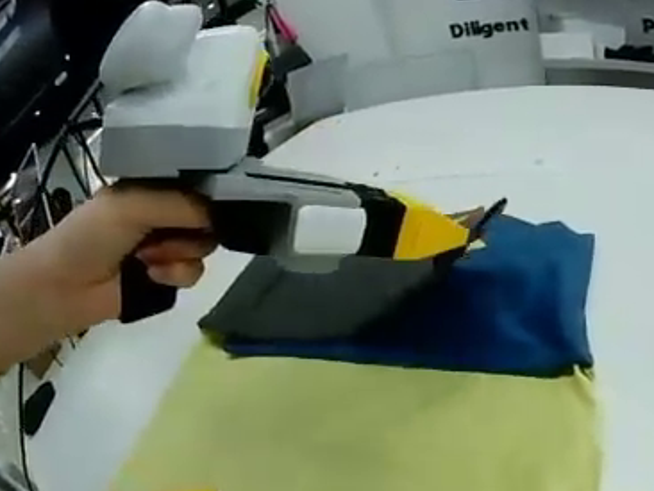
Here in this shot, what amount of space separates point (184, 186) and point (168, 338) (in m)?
0.326

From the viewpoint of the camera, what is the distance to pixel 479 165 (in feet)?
1.553

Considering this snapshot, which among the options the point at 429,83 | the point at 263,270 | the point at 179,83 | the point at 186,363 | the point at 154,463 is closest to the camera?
the point at 179,83

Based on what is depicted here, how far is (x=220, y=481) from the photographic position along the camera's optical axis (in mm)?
220

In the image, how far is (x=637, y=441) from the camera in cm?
12.3

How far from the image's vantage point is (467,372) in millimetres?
212

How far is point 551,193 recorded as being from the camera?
1.164ft

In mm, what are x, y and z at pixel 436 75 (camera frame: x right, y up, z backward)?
(301, 551, -1076)

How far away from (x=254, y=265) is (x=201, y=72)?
0.336 m

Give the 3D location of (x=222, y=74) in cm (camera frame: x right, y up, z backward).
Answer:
(-4.4, 6.8, -13.5)

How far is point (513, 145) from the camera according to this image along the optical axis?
506mm

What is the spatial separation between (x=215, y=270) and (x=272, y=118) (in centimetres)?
226.0

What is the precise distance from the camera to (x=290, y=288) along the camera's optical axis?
374mm

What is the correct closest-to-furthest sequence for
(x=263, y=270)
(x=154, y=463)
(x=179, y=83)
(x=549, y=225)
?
(x=179, y=83), (x=154, y=463), (x=549, y=225), (x=263, y=270)

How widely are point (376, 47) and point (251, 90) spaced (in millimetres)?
2560

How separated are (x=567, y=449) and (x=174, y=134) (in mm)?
231

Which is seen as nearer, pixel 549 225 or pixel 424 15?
pixel 549 225

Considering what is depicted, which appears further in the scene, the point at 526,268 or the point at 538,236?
the point at 538,236

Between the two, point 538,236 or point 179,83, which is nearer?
point 179,83

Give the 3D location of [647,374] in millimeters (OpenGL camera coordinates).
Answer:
(184, -67, -150)

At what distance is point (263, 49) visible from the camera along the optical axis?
0.499 feet

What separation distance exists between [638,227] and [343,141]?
0.653 metres

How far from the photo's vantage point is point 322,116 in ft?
8.116
